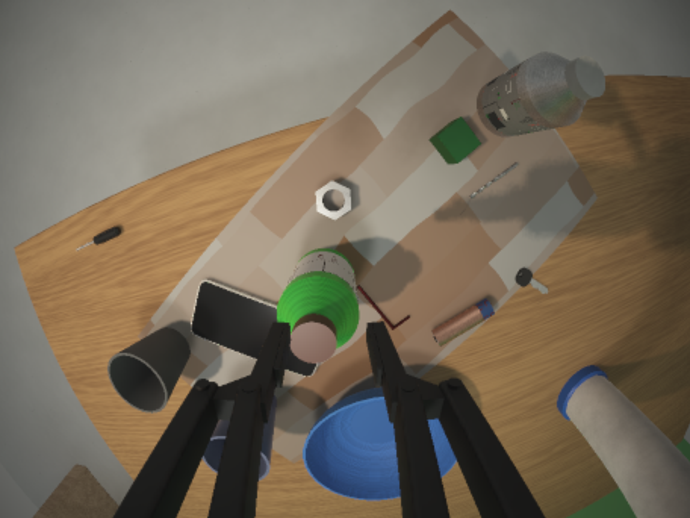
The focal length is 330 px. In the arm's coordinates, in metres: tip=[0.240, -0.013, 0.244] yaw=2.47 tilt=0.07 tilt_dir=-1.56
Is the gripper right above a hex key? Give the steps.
Hex key: at (380, 311)
Spot straight below the gripper: (335, 242)
Error right in the image ≈ 0.046 m
Error up in the image ≈ -0.073 m
Image right, in the arm's axes = (cos(yaw), sin(yaw)) = (cos(2.47), sin(2.47)) = (-0.783, 0.622)
Image up, in the arm's axes = (-sin(yaw), cos(yaw)) = (-0.622, -0.783)
Move = error right × image right + error up × image up = 0.046 × (-0.783, 0.622) + (-0.073) × (-0.622, -0.783) = (0.009, 0.086) m
Goal = tip + move = (0.240, -0.013) + (0.009, 0.086) = (0.249, 0.073) m
Distance to move = √(0.009² + 0.086²) = 0.086 m
Lined up (within 0.02 m)? 0.086 ≥ 0.02, so no
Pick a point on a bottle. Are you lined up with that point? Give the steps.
Bottle: at (320, 305)
Spot straight below the gripper: (335, 242)
Error right in the image ≈ -0.009 m
Error up in the image ≈ -0.020 m
Image right, in the arm's axes = (cos(yaw), sin(yaw)) = (cos(2.47), sin(2.47)) = (-0.783, 0.622)
Image up, in the arm's axes = (-sin(yaw), cos(yaw)) = (-0.622, -0.783)
Move = error right × image right + error up × image up = -0.009 × (-0.783, 0.622) + (-0.020) × (-0.622, -0.783) = (0.019, 0.010) m
Goal = tip + move = (0.240, -0.013) + (0.019, 0.010) = (0.259, -0.003) m
Distance to move = √(0.019² + 0.010²) = 0.021 m
Lined up (within 0.02 m)? 0.021 ≥ 0.02, so no
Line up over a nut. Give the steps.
Nut: at (324, 209)
Spot straight below the gripper: (335, 242)
Error right in the image ≈ -0.010 m
Error up in the image ≈ 0.034 m
Image right, in the arm's axes = (cos(yaw), sin(yaw)) = (cos(2.47), sin(2.47)) = (-0.783, 0.622)
Image up, in the arm's axes = (-sin(yaw), cos(yaw)) = (-0.622, -0.783)
Move = error right × image right + error up × image up = -0.010 × (-0.783, 0.622) + 0.034 × (-0.622, -0.783) = (-0.013, -0.033) m
Goal = tip + move = (0.240, -0.013) + (-0.013, -0.033) = (0.227, -0.046) m
Distance to move = √((-0.013)² + (-0.033)²) = 0.035 m
Lined up already (within 0.02 m)? 0.035 ≥ 0.02, so no
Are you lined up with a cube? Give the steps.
Cube: at (454, 141)
Spot straight below the gripper: (335, 242)
Error right in the image ≈ 0.109 m
Error up in the image ≈ 0.099 m
Image right, in the arm's axes = (cos(yaw), sin(yaw)) = (cos(2.47), sin(2.47)) = (-0.783, 0.622)
Image up, in the arm's axes = (-sin(yaw), cos(yaw)) = (-0.622, -0.783)
Move = error right × image right + error up × image up = 0.109 × (-0.783, 0.622) + 0.099 × (-0.622, -0.783) = (-0.147, -0.010) m
Goal = tip + move = (0.240, -0.013) + (-0.147, -0.010) = (0.093, -0.023) m
Distance to move = √((-0.147)² + (-0.010)²) = 0.147 m
Lined up (within 0.02 m)? 0.147 ≥ 0.02, so no
